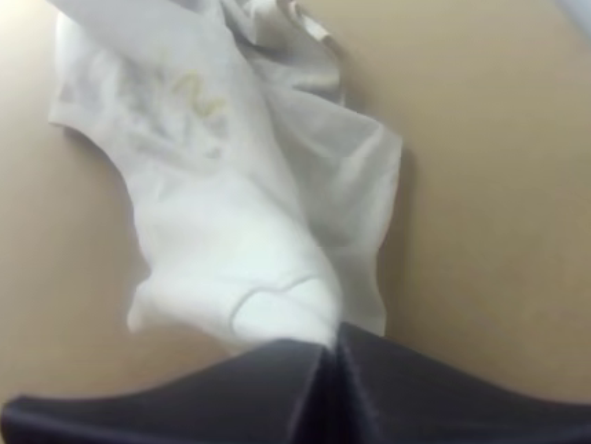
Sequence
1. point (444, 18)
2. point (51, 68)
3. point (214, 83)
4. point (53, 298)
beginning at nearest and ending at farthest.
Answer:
point (214, 83)
point (53, 298)
point (51, 68)
point (444, 18)

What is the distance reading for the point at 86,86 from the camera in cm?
27.2

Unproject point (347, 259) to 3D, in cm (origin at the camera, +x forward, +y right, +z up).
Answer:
(26.7, 3.0, -2.2)

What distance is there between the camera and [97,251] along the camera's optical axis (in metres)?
0.29

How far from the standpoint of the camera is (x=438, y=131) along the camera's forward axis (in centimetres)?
34.3

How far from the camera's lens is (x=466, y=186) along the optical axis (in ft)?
1.08

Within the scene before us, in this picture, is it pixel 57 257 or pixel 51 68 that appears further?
pixel 51 68

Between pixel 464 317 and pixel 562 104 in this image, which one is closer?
pixel 464 317

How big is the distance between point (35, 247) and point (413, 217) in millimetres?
263

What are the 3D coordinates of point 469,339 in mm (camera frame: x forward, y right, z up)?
(294, 114, -79)

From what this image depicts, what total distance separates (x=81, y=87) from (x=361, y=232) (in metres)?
0.20

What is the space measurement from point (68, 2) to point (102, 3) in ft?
0.10

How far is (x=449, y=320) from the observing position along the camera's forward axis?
11.71 inches

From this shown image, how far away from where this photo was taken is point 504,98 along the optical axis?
0.36 m

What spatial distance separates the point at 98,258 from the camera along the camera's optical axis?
0.29 meters

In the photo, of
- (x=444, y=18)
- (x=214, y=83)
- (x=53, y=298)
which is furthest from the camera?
(x=444, y=18)

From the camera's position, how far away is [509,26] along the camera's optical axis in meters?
0.39

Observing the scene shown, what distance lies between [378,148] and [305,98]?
55 millimetres

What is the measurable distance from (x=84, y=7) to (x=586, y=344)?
1.403 feet

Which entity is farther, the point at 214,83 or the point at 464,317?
the point at 464,317

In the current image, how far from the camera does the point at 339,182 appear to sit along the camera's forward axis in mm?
281

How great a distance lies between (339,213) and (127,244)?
139mm

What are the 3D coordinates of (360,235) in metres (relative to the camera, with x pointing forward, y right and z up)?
(0.274, 0.038, -0.008)
